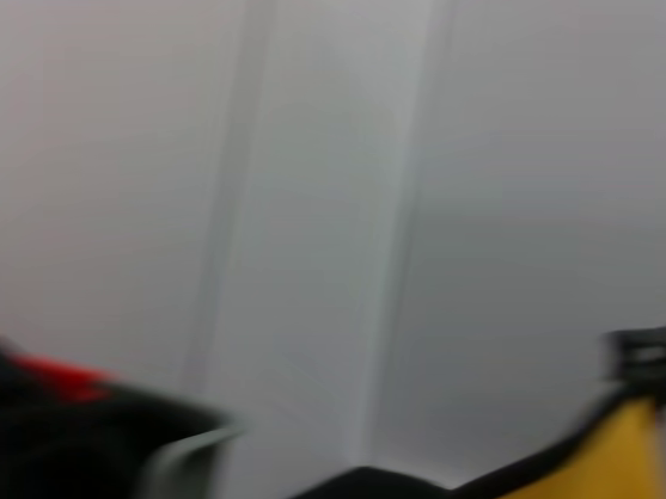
From the viewpoint of this photo, point x=144, y=115 is fifty-five centimetres away.
The distance between the lens and the pale wall at pixel x=327, y=209 is eighty centimetres.
Along the camera's viewing axis, point x=98, y=284 is fifty-three centimetres out.
distance from the pale wall at pixel x=327, y=209 to point x=277, y=266 is roughly ten centimetres
Point x=353, y=61 is at a depth of seventy-nine centimetres.
Point x=172, y=324 sits sixty-one centimetres from the camera.
The depth of point x=118, y=196 is fifty-four centimetres.
